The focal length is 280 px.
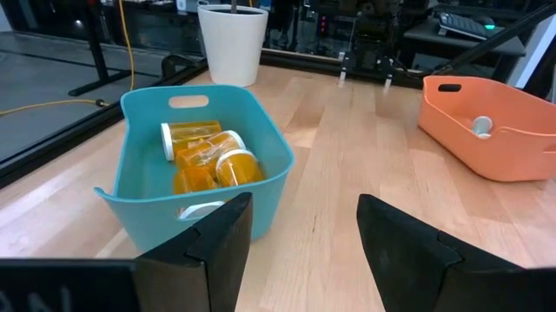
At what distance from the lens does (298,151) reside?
40.7 centimetres

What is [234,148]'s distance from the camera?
0.31m

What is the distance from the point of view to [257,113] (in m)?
0.33

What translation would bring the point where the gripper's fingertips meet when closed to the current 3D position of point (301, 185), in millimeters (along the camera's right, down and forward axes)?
(15, 12, 233)

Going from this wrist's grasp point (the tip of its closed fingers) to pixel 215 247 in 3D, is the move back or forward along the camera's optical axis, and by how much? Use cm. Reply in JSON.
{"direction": "back", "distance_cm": 4.3}

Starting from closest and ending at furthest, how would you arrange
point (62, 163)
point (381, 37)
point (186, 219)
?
point (186, 219) → point (62, 163) → point (381, 37)

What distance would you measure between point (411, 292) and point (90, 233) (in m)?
0.28

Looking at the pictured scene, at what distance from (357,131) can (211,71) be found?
33.1cm

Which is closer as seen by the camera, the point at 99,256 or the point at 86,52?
the point at 99,256

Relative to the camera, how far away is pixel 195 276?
0.06m

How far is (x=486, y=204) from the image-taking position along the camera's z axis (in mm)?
339

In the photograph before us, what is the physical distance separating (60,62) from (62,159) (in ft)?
11.24

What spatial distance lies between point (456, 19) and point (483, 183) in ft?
3.22

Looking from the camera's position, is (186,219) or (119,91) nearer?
(186,219)

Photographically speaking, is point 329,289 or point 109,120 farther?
point 109,120

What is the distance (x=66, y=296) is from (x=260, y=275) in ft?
0.71

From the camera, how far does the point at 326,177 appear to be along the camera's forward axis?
1.181 ft

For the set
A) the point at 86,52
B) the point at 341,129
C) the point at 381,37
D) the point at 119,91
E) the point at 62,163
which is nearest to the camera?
the point at 62,163

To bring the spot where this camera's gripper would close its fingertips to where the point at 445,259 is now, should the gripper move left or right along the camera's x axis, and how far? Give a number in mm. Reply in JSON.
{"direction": "right", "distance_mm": 25}

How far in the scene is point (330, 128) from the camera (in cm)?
47.5

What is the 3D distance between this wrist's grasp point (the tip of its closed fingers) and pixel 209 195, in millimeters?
101

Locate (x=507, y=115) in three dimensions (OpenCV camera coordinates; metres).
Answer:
(0.384, -0.074, 0.470)

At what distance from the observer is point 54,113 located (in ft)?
6.63

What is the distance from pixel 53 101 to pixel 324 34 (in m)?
2.72

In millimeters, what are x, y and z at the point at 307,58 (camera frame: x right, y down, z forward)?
(76, -277, 771)

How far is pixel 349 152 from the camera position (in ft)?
1.37

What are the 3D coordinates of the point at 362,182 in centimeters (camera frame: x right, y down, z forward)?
(10.4, 2.9, 35.7)
